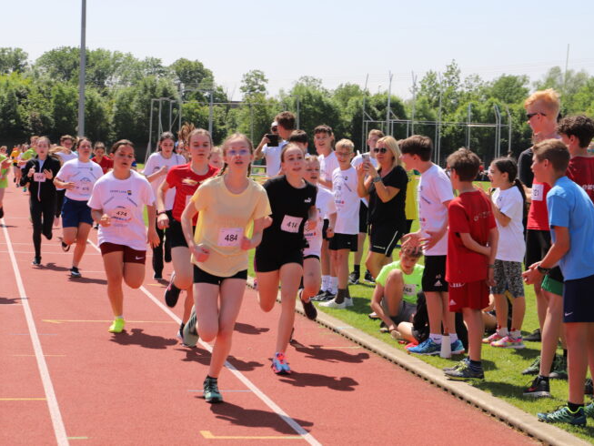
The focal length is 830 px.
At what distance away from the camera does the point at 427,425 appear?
613 centimetres

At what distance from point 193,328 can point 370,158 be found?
425 cm

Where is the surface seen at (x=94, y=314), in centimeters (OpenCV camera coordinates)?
(-251, 113, 1031)

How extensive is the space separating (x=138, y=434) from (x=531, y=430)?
2.71 meters

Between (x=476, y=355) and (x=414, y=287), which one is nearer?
(x=476, y=355)

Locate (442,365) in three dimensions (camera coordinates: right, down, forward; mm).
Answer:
(1381, 1351, 7902)

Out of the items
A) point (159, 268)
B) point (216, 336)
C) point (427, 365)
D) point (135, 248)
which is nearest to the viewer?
point (216, 336)

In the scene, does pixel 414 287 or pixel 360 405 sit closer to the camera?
pixel 360 405

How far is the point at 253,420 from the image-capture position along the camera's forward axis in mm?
6102

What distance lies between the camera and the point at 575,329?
230 inches

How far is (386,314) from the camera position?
372 inches

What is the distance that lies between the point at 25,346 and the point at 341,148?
507 centimetres

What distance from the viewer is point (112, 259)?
918 centimetres

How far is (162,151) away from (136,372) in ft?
22.8

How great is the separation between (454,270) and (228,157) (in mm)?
2176

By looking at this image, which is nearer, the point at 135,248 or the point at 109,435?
the point at 109,435

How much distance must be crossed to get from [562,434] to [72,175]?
1028cm

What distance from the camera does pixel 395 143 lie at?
10.3 m

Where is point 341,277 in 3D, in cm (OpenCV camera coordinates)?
(59, 72, 1105)

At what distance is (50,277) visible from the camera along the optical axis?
1335 cm

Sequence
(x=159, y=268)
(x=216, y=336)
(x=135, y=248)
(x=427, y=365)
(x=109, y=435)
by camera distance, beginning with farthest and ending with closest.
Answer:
(x=159, y=268)
(x=135, y=248)
(x=427, y=365)
(x=216, y=336)
(x=109, y=435)

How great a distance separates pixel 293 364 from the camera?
8.05 metres

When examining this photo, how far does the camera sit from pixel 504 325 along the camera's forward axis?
8.72 m
